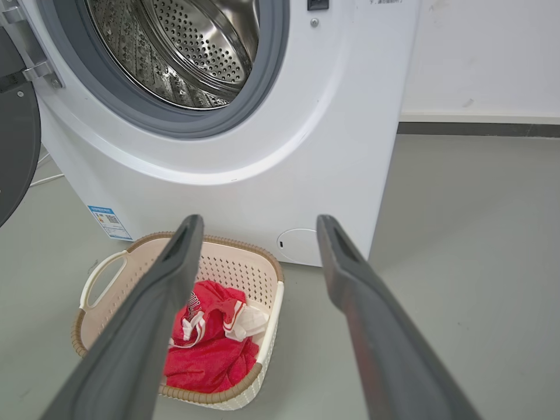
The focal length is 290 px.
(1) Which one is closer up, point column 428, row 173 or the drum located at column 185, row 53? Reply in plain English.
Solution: Between the drum located at column 185, row 53 and point column 428, row 173, the nearer to the camera turns out to be the drum located at column 185, row 53.
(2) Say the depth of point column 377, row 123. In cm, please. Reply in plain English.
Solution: The distance from the camera to point column 377, row 123 is 36.2 centimeters.
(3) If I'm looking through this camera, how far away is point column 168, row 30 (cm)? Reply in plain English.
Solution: Point column 168, row 30 appears at a camera distance of 66.4 centimeters.
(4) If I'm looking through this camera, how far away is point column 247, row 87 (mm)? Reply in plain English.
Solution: The distance from the camera to point column 247, row 87 is 377 millimeters.
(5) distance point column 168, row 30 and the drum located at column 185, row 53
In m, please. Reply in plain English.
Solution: distance from point column 168, row 30 to the drum located at column 185, row 53 is roughly 0.063 meters
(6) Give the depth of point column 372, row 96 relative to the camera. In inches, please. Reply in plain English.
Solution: From the lens, point column 372, row 96 is about 13.4 inches away.
